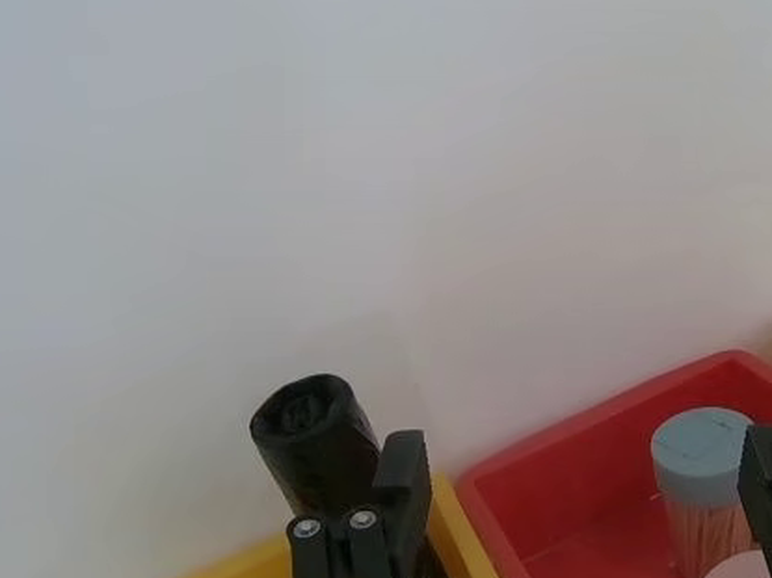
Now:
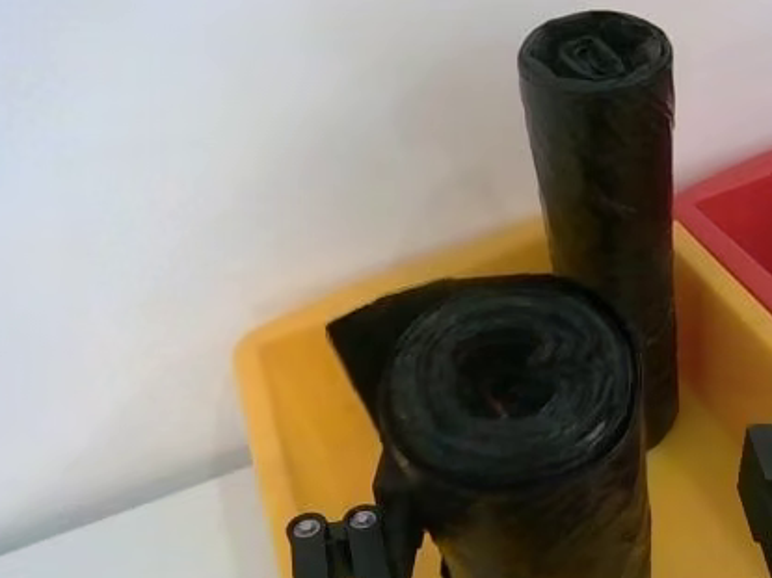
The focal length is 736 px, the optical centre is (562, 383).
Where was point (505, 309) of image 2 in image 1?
out of view
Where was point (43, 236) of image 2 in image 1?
out of view
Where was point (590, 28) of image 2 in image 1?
[309, 391]
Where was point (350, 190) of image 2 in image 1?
[185, 503]
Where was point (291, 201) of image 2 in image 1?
[138, 516]
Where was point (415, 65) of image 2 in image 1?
[222, 413]
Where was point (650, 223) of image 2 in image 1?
hidden
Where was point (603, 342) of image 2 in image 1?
out of view
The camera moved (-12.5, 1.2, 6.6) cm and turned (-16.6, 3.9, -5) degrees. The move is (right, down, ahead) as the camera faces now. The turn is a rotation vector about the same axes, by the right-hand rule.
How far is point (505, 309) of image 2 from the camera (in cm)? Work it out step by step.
In image 1: out of view, so can't triangulate
Depth by eye ~ 13.0 cm
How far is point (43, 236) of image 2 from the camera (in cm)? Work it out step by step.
In image 1: out of view, so can't triangulate
Depth by eye ~ 23.7 cm
